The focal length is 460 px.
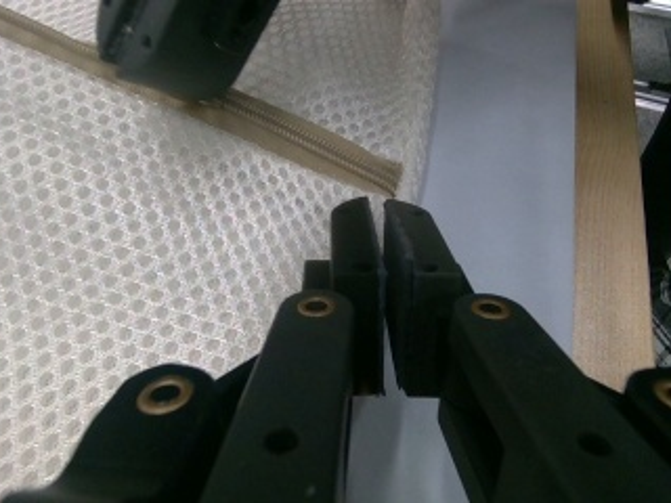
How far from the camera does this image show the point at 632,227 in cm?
14.6

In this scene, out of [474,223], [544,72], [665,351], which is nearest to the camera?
[474,223]

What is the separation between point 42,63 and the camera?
0.124 m

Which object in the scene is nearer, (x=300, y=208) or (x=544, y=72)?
(x=300, y=208)

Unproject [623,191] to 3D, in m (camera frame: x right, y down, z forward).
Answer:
(0.098, -0.020, 0.152)

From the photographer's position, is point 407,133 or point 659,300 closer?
point 407,133

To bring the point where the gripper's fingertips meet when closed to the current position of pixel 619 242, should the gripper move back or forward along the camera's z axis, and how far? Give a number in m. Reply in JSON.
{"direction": "forward", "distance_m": 0.031}

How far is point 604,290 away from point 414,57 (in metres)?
0.093

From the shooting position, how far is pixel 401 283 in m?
0.069

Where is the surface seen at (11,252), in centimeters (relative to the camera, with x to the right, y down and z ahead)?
(-7.3, 0.0, 10.4)

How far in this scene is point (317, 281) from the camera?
7.8cm

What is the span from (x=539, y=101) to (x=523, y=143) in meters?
0.020

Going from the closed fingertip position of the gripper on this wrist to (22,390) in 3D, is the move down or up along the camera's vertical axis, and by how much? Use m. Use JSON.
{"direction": "down", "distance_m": 0.026}

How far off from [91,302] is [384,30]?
0.394 feet

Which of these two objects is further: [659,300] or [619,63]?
[659,300]

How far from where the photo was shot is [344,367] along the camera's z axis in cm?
5.1

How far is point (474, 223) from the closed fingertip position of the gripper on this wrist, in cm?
3.1

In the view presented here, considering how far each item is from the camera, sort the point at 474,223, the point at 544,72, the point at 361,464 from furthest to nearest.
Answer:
the point at 544,72 > the point at 474,223 > the point at 361,464

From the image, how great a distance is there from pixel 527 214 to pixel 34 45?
0.478 ft

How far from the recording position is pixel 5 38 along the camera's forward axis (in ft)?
0.418

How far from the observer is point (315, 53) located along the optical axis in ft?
0.458

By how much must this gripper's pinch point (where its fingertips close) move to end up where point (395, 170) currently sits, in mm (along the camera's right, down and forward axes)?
(3, -23, 9)

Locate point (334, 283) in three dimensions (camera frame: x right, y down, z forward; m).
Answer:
(0.000, 0.005, 0.068)

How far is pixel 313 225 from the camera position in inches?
4.44

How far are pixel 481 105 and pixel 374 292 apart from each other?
101 mm

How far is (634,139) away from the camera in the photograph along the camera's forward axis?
0.163 metres
